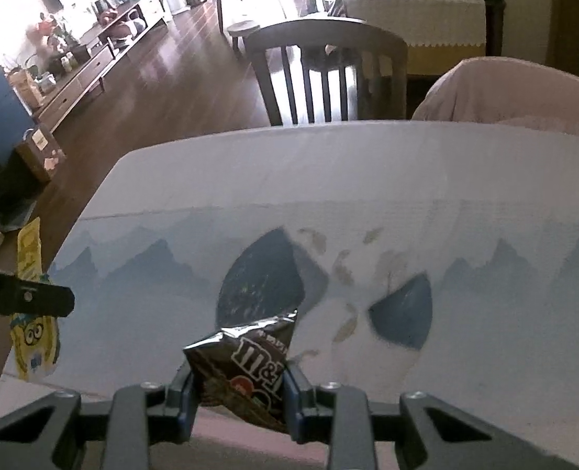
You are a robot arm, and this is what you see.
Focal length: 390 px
**Give a pixel on a blue mountain-print mat, and its distance along the optical axis in cm. Answer in JSON.**
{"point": [483, 299], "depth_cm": 40}

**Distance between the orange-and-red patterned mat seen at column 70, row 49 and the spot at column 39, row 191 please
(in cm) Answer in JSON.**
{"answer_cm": null}

**Is a wooden chair visible? Answer in JSON.**
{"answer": true}

